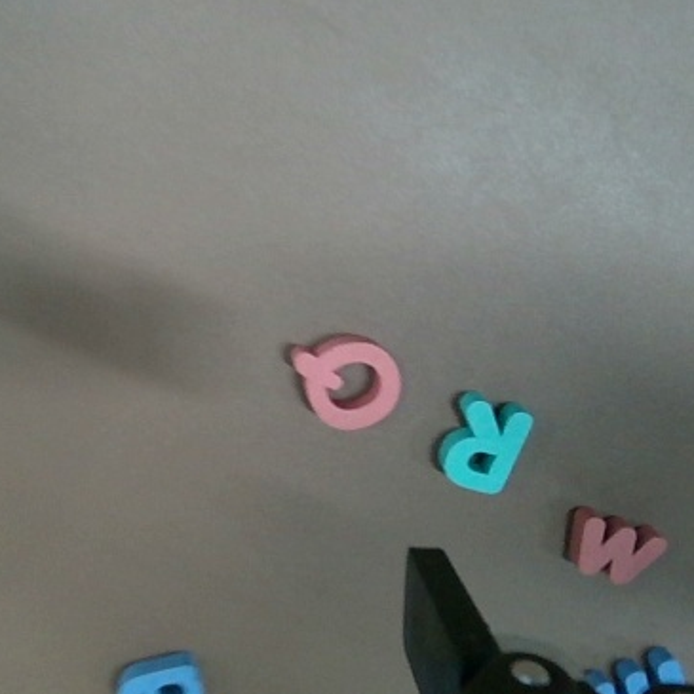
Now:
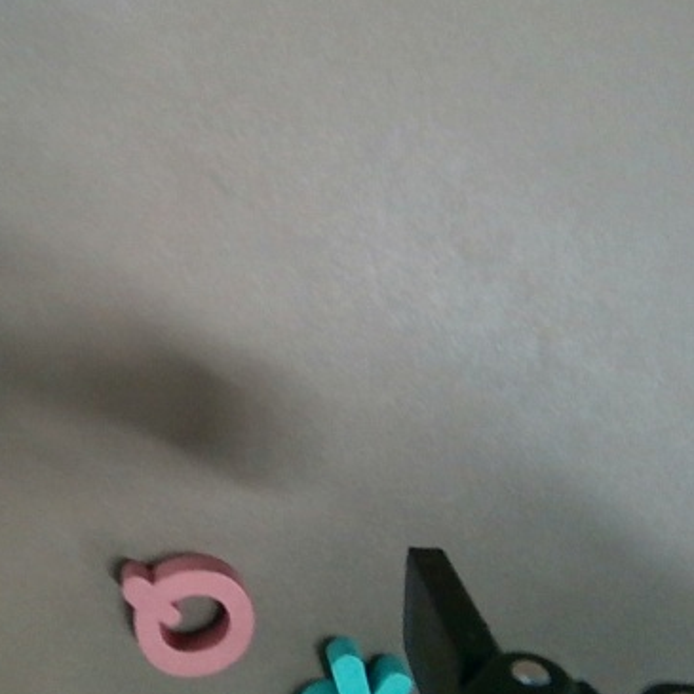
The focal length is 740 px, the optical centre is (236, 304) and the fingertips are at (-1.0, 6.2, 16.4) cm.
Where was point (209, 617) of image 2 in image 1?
[363, 383]
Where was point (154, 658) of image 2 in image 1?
[325, 417]
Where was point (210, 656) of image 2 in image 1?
[368, 412]
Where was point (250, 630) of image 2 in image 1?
[397, 388]
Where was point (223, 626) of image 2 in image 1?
[375, 388]
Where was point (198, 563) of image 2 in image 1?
[350, 338]
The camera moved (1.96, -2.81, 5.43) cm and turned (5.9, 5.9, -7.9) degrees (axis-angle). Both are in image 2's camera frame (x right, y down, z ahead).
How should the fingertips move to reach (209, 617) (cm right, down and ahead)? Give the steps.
In image 1: (363, 383)
Lens distortion: small
Without the rotation = (363, 383) rotated by (-5.9, -5.9, 7.9) degrees = (270, 471)
Disparity in y = 471 - 617 = -146 px
Pixels from centre = 471 - 304 = 167 px
Depth = (focal length × move down - pixels from centre × move ahead) / disparity = (740 × (-2.81) - 167 × 5.43) / (-146) = (-2079.4 - 906.81) / (-146) = -2986.21 / (-146) = 20.5 cm
Right of the camera = (x - centre x) × depth / focal length = (209 - 236) × 20.5 / 740 = -0.7 cm
Down from the camera = (y - centre y) × depth / focal length = (617 - 304) × 20.5 / 740 = 8.7 cm
Offset = (right, down, depth) - fingertips = (-0.7, 8.7, 20.5) - (-1.0, 6.2, 16.4) = (0.3, 2.5, 4.1) cm
Is that point where the fingertips would close? no
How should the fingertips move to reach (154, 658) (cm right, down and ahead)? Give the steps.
In image 1: (325, 417)
Lens distortion: small
Without the rotation = (325, 417) rotated by (-5.9, -5.9, 7.9) degrees = (228, 502)
Disparity in y = 502 - 658 = -156 px
Pixels from centre = 502 - 304 = 198 px
Depth = (focal length × move down - pixels from centre × move ahead) / disparity = (740 × (-2.81) - 198 × 5.43) / (-156) = (-2079.4 - 1075.14) / (-156) = -3154.54 / (-156) = 20.2 cm
Right of the camera = (x - centre x) × depth / focal length = (154 - 236) × 20.2 / 740 = -2.2 cm
Down from the camera = (y - centre y) × depth / focal length = (658 - 304) × 20.2 / 740 = 9.7 cm
Offset = (right, down, depth) - fingertips = (-2.2, 9.7, 20.2) - (-1.0, 6.2, 16.4) = (-1.2, 3.5, 3.8) cm
Is that point where the fingertips would close? no
